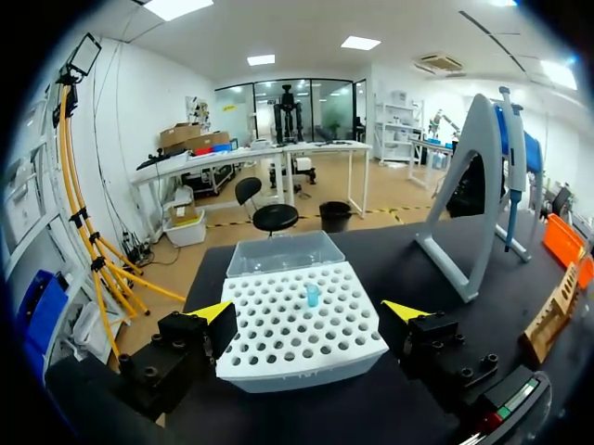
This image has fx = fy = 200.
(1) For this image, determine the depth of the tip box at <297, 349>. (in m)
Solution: Roughly 0.122 meters.
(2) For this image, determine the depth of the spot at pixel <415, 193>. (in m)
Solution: Roughly 2.573 meters.
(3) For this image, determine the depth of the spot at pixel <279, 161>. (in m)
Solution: Roughly 1.559 meters.
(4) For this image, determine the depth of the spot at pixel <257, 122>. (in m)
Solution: Roughly 4.819 meters.
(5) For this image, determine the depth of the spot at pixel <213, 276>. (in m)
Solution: Roughly 0.277 meters.
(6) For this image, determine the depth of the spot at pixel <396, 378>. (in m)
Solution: Roughly 0.140 meters.
